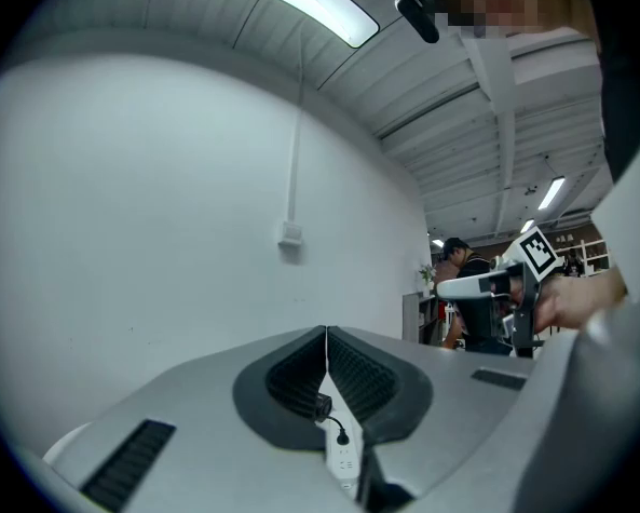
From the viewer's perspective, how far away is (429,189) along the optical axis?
2181mm

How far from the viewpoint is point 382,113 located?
112.6cm

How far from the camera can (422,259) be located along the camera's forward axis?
5.303ft

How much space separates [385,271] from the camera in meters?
1.087

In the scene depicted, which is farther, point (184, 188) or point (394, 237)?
point (394, 237)

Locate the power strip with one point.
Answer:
[345, 456]

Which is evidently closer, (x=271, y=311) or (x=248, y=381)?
(x=248, y=381)

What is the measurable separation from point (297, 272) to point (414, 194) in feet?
6.270

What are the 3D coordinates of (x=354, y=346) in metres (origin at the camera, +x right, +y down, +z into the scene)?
(0.019, 0.051, 0.085)

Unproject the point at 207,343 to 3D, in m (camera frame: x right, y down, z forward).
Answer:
(-0.354, 0.281, 0.424)

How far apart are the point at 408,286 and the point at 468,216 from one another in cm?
316.9

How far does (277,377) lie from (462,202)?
11.820ft

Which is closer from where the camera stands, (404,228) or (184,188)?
(184,188)

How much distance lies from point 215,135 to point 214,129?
0.036 metres

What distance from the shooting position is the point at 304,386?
8.4cm

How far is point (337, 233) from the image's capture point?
2.736 feet

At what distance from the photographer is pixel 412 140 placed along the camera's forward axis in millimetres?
1192

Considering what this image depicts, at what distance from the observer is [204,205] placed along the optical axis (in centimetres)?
46.2
